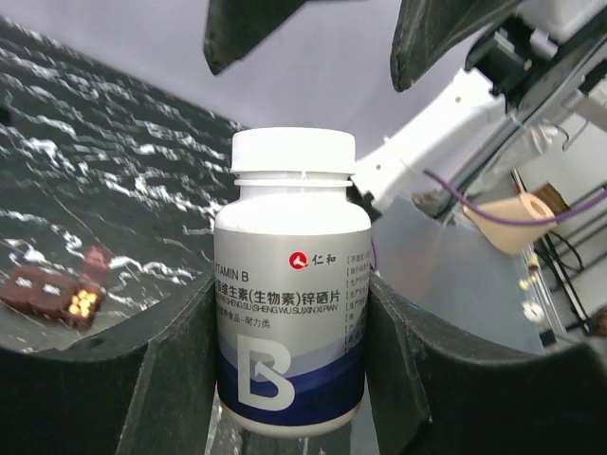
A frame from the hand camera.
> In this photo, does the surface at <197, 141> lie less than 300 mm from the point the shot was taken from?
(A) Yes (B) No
B
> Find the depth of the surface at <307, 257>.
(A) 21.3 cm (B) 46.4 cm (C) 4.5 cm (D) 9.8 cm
D
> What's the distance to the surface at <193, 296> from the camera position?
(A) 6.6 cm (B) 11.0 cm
B
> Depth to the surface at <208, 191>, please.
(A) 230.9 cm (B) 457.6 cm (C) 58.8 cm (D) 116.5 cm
C
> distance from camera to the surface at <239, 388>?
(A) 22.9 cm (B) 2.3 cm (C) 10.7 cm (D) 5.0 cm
C
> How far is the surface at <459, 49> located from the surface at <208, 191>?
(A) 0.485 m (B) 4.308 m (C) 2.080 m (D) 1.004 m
A
